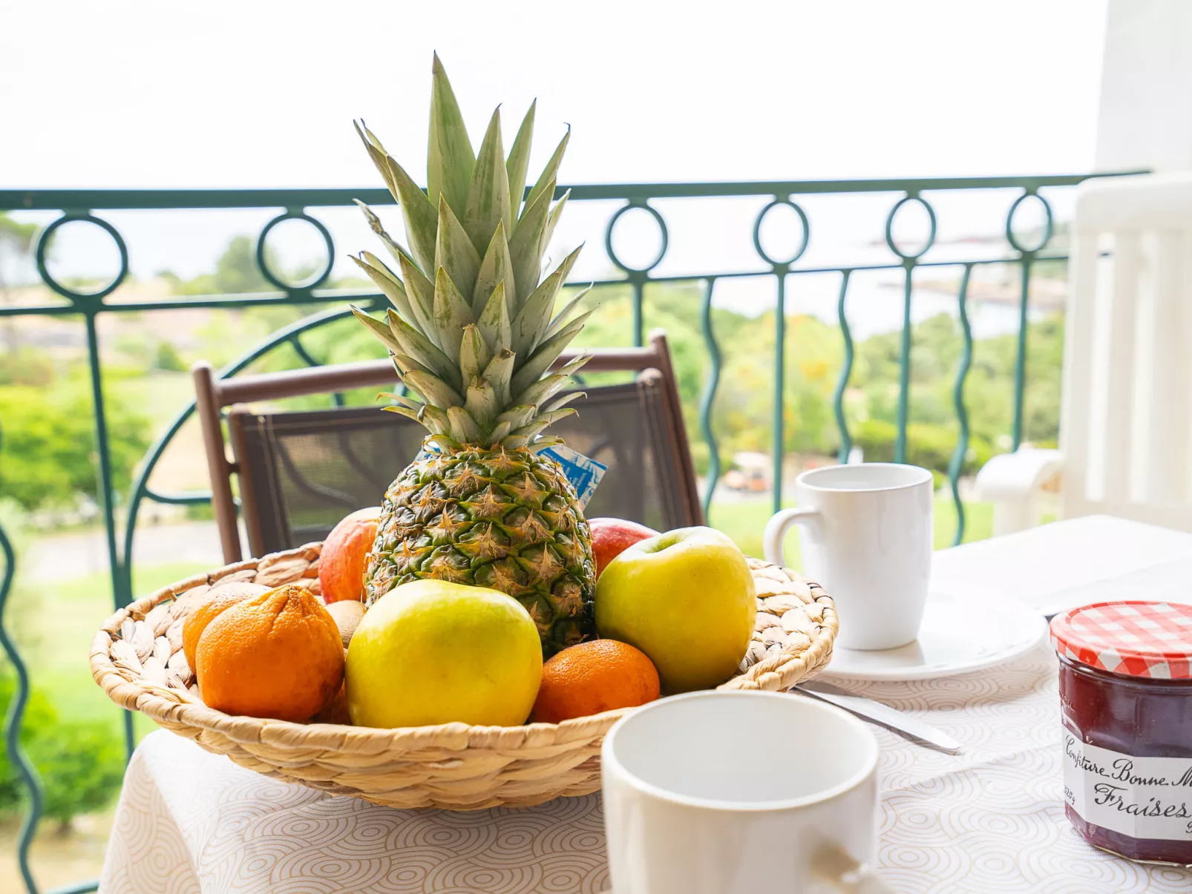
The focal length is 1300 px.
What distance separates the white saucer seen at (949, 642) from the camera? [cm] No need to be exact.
73

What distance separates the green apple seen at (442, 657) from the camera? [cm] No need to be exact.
52

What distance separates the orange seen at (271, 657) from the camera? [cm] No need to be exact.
52

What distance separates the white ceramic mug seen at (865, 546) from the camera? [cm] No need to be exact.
71

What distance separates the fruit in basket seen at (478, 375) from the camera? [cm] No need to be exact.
65

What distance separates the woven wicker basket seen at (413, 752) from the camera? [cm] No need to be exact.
48

